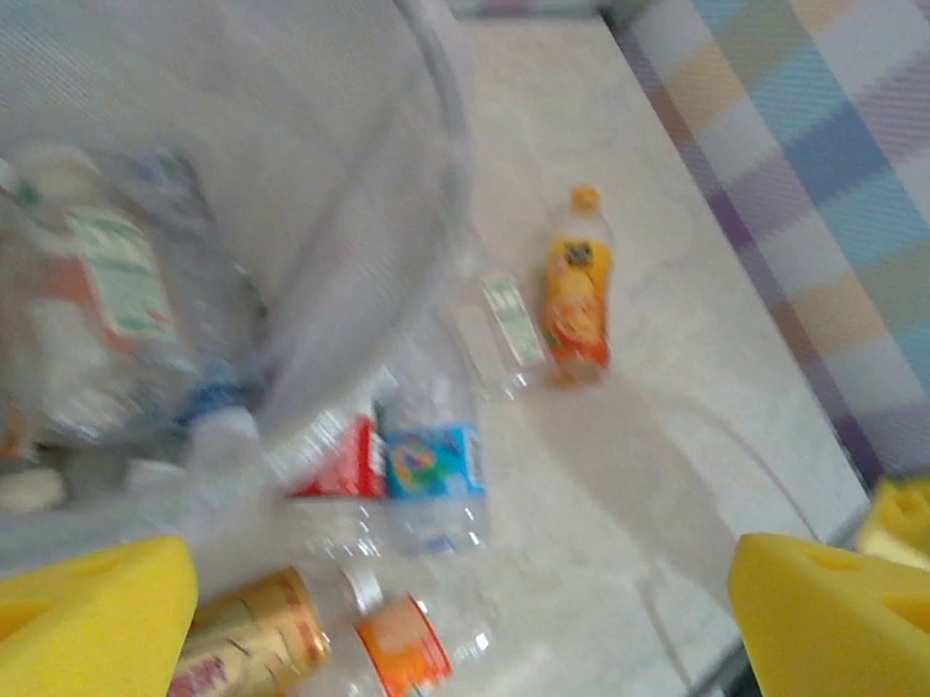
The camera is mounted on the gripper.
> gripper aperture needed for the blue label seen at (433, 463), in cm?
6cm or so.
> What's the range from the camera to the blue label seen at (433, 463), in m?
Estimated at 0.38m.
